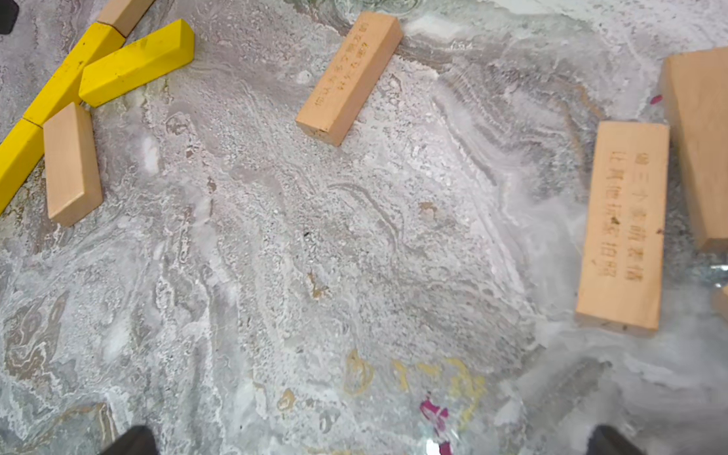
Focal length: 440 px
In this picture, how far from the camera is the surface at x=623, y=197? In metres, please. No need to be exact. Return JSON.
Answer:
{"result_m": 0.17}
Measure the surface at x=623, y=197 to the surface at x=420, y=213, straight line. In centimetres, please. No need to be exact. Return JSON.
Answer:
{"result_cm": 8}
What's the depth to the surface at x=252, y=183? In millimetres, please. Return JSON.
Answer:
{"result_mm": 249}
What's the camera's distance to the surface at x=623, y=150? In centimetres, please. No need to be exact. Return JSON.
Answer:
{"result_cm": 17}
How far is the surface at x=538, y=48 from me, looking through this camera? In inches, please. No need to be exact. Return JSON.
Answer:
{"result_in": 9}
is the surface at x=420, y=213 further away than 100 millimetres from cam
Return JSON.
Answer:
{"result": true}
